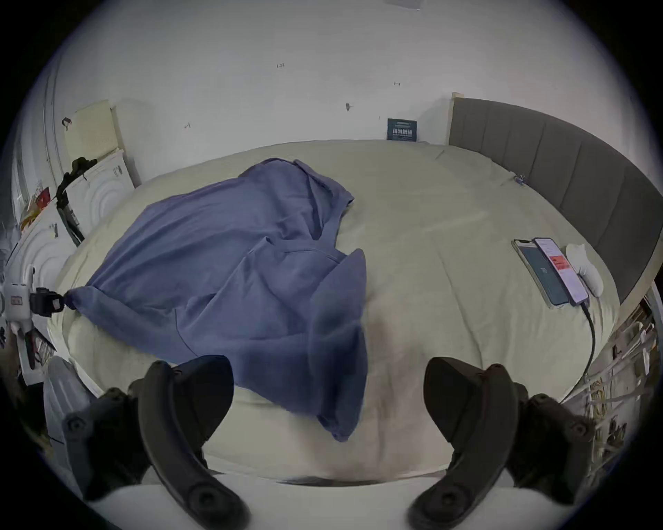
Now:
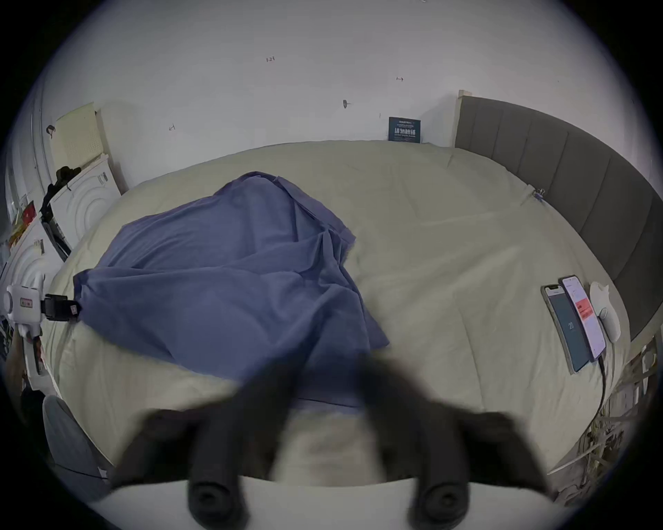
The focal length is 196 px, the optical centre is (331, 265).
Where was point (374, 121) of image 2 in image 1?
[374, 123]
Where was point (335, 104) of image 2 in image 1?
[339, 107]
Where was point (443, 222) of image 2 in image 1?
[426, 193]
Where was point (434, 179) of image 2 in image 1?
[422, 166]
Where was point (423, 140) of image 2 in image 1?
[419, 139]
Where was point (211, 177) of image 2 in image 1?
[230, 167]
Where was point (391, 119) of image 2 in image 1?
[389, 120]
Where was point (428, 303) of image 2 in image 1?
[411, 237]
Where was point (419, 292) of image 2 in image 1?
[404, 231]
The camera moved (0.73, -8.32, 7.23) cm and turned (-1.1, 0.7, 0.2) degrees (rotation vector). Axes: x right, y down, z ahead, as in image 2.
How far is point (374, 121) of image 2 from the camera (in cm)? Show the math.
Same point in image 1: (374, 123)
Lens distortion: too large to triangulate
Depth by eye ~ 79.4 cm
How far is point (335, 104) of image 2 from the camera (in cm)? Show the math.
Same point in image 1: (339, 107)
Lens distortion: too large to triangulate
Depth by eye ~ 73.3 cm
